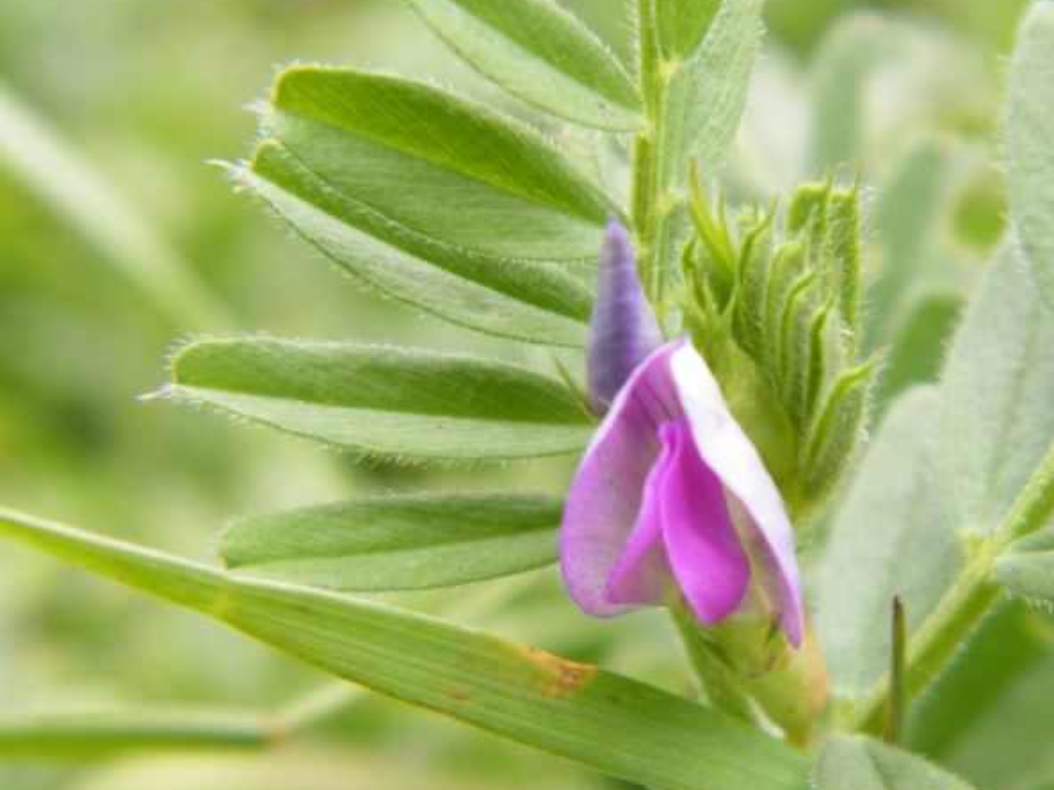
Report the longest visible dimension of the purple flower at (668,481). 0.7 inches
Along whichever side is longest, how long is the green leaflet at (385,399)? 0.8 inches
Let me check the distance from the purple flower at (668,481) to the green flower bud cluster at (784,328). 0.4 inches
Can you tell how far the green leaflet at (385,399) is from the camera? 5.7 inches
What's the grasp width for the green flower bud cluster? 0.3 inches
